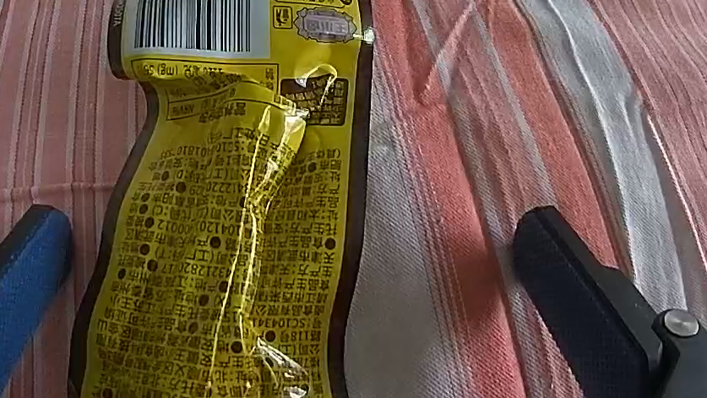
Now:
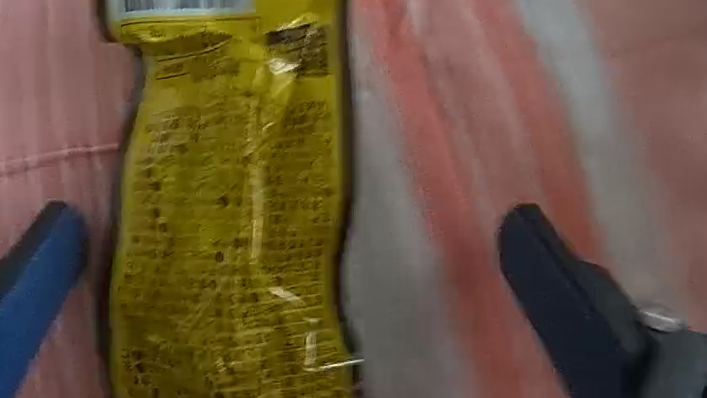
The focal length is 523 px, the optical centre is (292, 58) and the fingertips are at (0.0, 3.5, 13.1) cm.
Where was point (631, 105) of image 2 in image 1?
[675, 168]
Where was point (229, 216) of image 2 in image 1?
[219, 259]
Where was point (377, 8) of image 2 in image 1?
[402, 63]
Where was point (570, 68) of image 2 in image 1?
[606, 128]
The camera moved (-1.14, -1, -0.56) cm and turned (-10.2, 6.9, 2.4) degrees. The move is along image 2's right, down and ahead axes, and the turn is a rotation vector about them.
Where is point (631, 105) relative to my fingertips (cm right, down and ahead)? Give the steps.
Match in image 1: (675, 168)
Lens distortion: too large to triangulate
Depth ≈ 13.6 cm
Right of the camera ≈ 10.4 cm
Down from the camera ≈ 1.5 cm
Offset = (right, down, depth) - fingertips = (10.4, 1.5, 13.6) - (0.0, 3.5, 13.1) = (10.4, -2.0, 0.5) cm
Between the fingers? no
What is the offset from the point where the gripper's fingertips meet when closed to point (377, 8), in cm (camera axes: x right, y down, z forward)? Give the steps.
Match in image 1: (402, 63)
Lens distortion: small
With the camera's turn undone = (402, 63) rotated by (10.2, -6.9, -2.4) degrees = (337, -34)
Shift in y = -34 - 8 = -42 px
Pixels from centre = -34 - 58 = -92 px
Depth = (focal length · move down - pixels from centre · move ahead) / shift = (523 · (-1) - (-92) · (-0.56)) / (-42) = (-523 - 51.52) / (-42) = -574.52 / (-42) = 13.7 cm
Right of the camera = (x - centre x) · depth / focal length = (377 - 292) · 13.7 / 523 = 2.2 cm
Down from the camera = (y - centre y) · depth / focal length = (8 - 58) · 13.7 / 523 = -1.3 cm
Offset = (right, down, depth) - fingertips = (2.2, -1.3, 13.7) - (0.0, 3.5, 13.1) = (2.2, -4.8, 0.6) cm
Between the fingers? no
